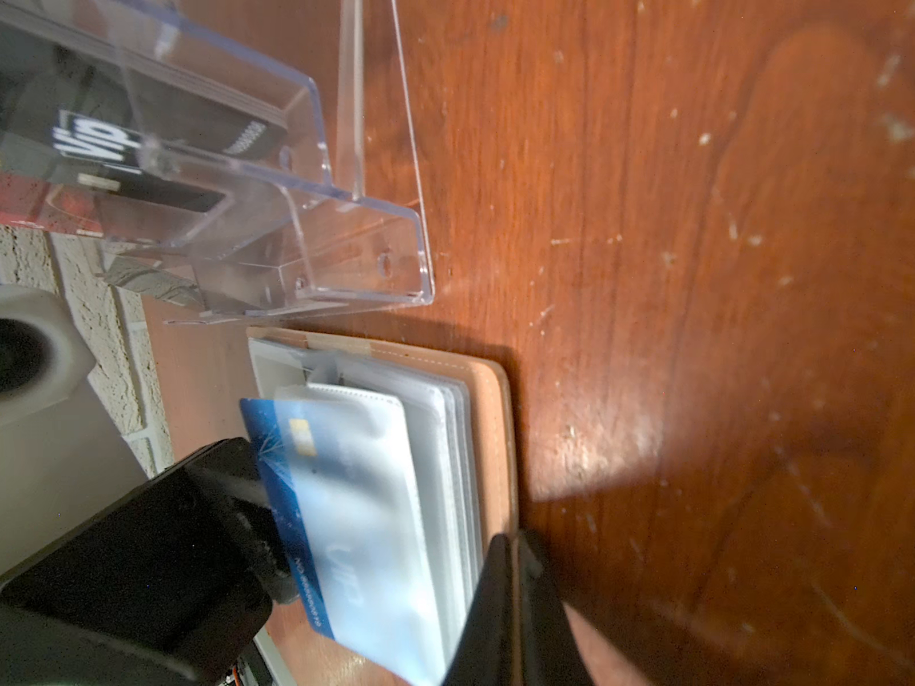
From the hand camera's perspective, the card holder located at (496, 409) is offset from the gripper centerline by 32 millimeters up.
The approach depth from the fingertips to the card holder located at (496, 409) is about 12 millimeters.
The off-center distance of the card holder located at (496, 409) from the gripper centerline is 3 millimeters left.
